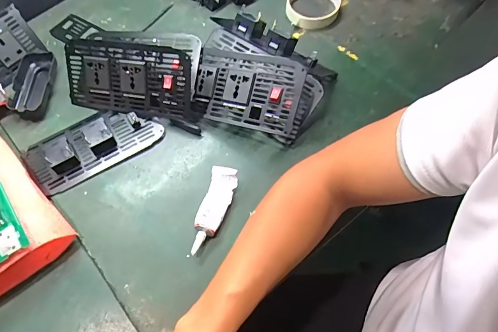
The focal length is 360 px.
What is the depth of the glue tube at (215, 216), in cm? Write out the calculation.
Opposite edges: (224, 167), (194, 256)
True size: about 11.6 cm
Apparent size = sqrt((224 - 194)^2 + (256 - 167)^2) = 94 px
Distance from the camera = focal length * true size / apparent size = 360 * 11.6 / 94 = 44.4 cm
